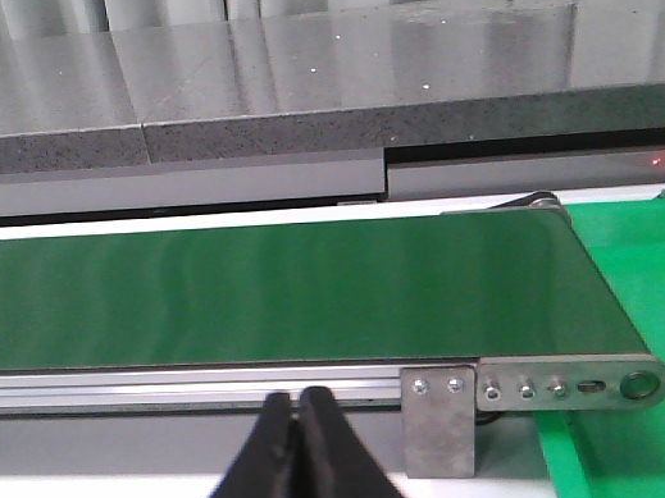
the green tray seen at column 628, row 471 left or right of hand:
right
forward distance from the fingertips along the gripper's axis to the green tray seen at column 628, row 471:
15.3 centimeters
hand-cam up/down offset from the gripper's centerline to the green tray seen at column 628, row 471:
down by 12.8 centimeters
